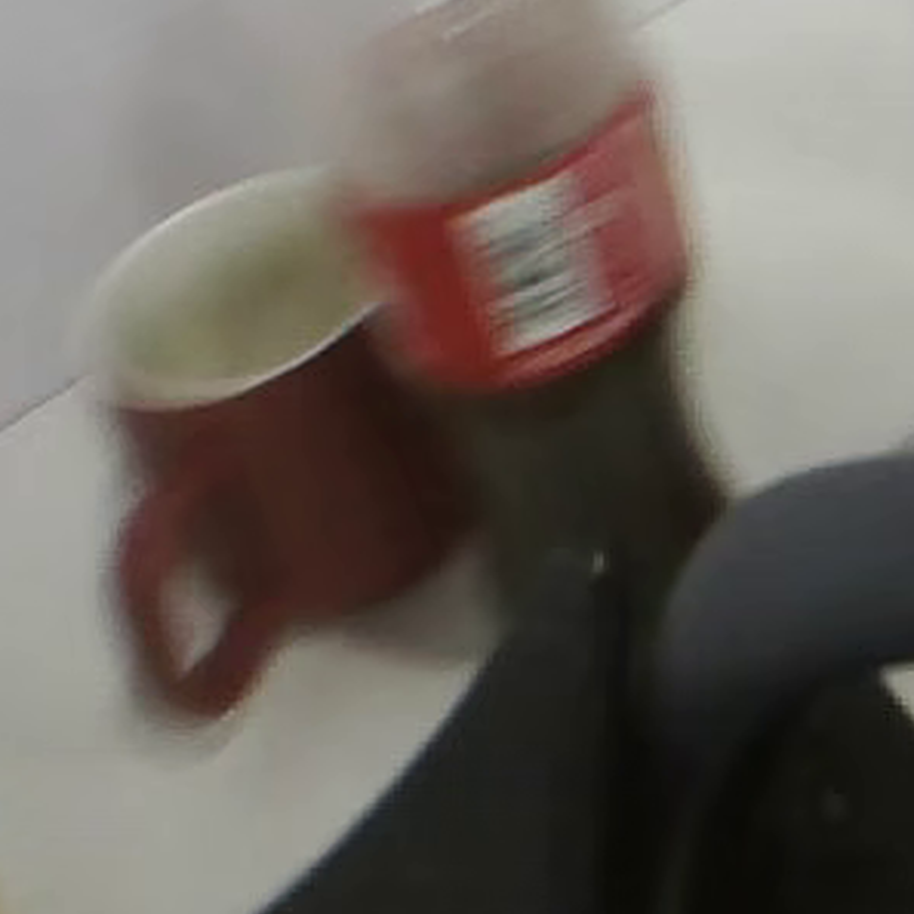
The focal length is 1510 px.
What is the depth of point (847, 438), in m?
0.388
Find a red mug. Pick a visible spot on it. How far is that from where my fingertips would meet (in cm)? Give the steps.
Where the fingertips would meet: pixel (671, 698), depth ≈ 12.0 cm
Red mug: pixel (300, 487), depth ≈ 34.4 cm
Ahead = object depth - fingertip depth = 34.4 - 12.0 = 22.4 cm
Right of the fingertips ≈ -7.9 cm
Down from the fingertips ≈ 1.8 cm
Distance = √(ahead² + right² + down²) = √(22.4² + (-7.9)² + 1.8²) = 23.8 cm
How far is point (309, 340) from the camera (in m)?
0.388
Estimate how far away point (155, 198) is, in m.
0.472
